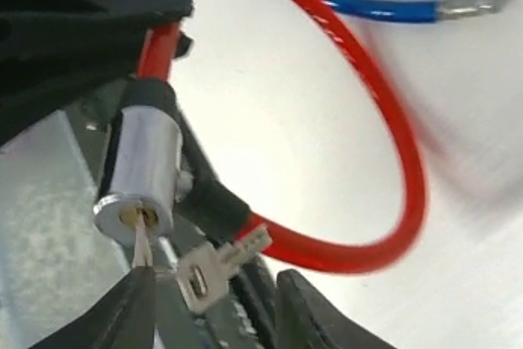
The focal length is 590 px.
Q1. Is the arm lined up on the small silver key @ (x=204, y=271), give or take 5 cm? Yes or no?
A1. yes

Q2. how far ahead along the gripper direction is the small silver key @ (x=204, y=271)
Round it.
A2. 2 cm

